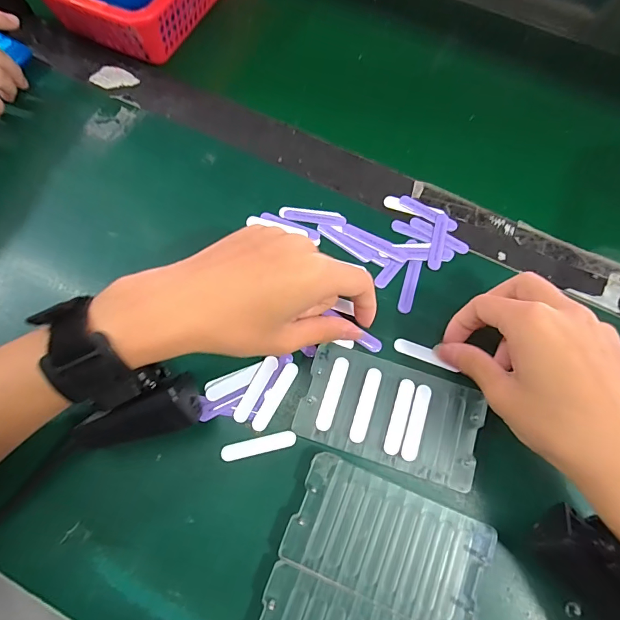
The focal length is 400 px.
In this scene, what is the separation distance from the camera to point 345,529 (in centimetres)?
25.4

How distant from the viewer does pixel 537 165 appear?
0.374 metres

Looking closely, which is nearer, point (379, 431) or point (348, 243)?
point (379, 431)

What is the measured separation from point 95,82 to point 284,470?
0.382 metres

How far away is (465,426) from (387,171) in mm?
214

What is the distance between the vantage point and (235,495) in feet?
0.892

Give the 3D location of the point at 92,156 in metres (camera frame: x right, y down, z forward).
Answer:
(-0.187, -0.132, 0.349)

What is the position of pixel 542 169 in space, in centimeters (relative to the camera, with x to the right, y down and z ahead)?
(21.4, -12.9, 37.2)

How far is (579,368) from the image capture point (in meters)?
0.205

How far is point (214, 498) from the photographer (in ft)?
0.887

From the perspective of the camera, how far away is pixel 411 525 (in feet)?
0.836

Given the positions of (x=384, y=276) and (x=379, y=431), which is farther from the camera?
(x=384, y=276)

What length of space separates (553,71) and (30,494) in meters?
0.558

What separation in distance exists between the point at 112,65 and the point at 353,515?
1.445 ft

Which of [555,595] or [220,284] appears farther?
[555,595]

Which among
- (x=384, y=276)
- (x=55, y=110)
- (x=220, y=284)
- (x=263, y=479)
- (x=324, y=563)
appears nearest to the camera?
(x=220, y=284)

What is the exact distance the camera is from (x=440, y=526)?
255 millimetres

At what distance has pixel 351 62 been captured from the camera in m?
0.400

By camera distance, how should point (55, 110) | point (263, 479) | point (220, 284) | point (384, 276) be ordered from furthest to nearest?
point (55, 110) → point (384, 276) → point (263, 479) → point (220, 284)

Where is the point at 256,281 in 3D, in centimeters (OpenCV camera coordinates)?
(-2.9, -1.5, 22.0)

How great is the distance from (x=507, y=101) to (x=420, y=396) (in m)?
0.306

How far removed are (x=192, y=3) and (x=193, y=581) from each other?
0.475 meters

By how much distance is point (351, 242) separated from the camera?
0.326 m
